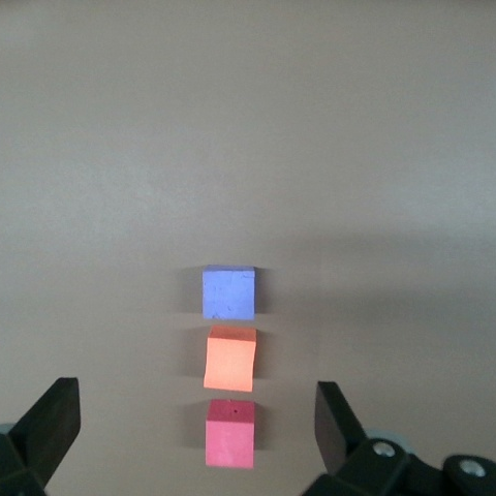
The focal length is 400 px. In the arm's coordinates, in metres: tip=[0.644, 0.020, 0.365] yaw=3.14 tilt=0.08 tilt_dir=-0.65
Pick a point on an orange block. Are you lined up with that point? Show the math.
Orange block: at (230, 345)
Going straight down, the gripper lands at: (232, 294)
Error right in the picture ≈ -0.004 m
Error up in the picture ≈ -0.064 m
Picture right, in the arm's axes = (cos(yaw), sin(yaw)) = (cos(3.14), sin(3.14)) = (-1.000, 0.002)
Picture up, in the arm's axes = (-sin(yaw), cos(yaw)) = (-0.002, -1.000)
Move = error right × picture right + error up × picture up = -0.004 × (-1.000, 0.002) + (-0.064) × (-0.002, -1.000) = (0.004, 0.064) m
Target = tip + move = (0.644, 0.020) + (0.004, 0.064) = (0.648, 0.084) m
Length of the move = √(0.004² + 0.064²) = 0.064 m
Lined up (within 0.02 m)? 0.064 ≥ 0.02, so no
